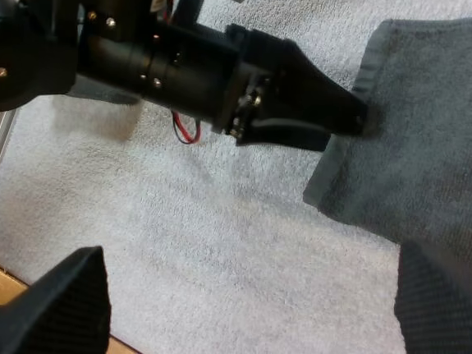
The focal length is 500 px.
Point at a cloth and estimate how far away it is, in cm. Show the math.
Position in the image: (404, 181)
Endpoints: (393, 21), (393, 240)
Size in the image = 240 - 21 = 219 px
Physical size: about 16.9 cm
Distance from the camera = focal length * physical size / size in the image = 500 * 16.9 / 219 = 38.6 cm
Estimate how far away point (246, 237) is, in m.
0.419
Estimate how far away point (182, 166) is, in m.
0.474
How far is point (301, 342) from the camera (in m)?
0.372
